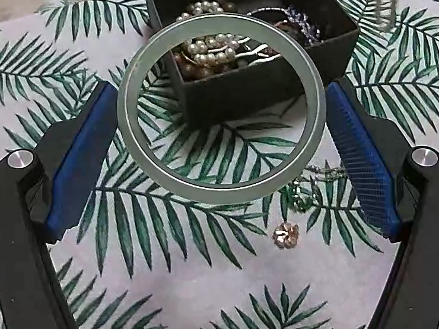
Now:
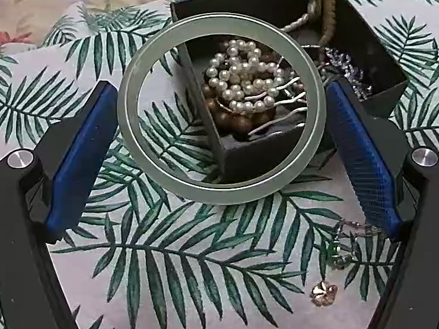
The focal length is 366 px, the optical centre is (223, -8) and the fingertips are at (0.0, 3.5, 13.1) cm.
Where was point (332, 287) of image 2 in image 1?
[294, 228]
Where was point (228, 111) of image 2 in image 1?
[192, 63]
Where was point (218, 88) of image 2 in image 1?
[184, 43]
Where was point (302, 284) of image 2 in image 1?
[264, 226]
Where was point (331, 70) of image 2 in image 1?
[289, 25]
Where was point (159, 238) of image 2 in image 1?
[127, 180]
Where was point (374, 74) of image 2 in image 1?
[330, 30]
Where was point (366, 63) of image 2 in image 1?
[322, 20]
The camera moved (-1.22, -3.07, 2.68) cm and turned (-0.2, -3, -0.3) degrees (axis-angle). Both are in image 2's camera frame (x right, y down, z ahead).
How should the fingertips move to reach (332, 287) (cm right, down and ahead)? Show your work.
Match in image 1: (294, 228)
Lens distortion: too large to triangulate
Depth by eye ~ 15.6 cm
Right of the camera ~ 6.5 cm
Down from the camera ~ 17.5 cm
From the fingertips = (right, down, depth) - fingertips = (6.5, 17.5, 15.6) - (0.0, 3.5, 13.1) = (6.5, 14.0, 2.5) cm
Would closing now pinch that exact spot? no
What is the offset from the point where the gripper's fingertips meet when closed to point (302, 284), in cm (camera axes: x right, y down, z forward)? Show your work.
Match in image 1: (264, 226)
Lens distortion: too large to triangulate
Depth by eye ~ 15.9 cm
Right of the camera ~ 4.6 cm
Down from the camera ~ 17.1 cm
From the fingertips = (right, down, depth) - fingertips = (4.6, 17.1, 15.9) - (0.0, 3.5, 13.1) = (4.6, 13.6, 2.8) cm
Would closing now pinch that exact spot? no
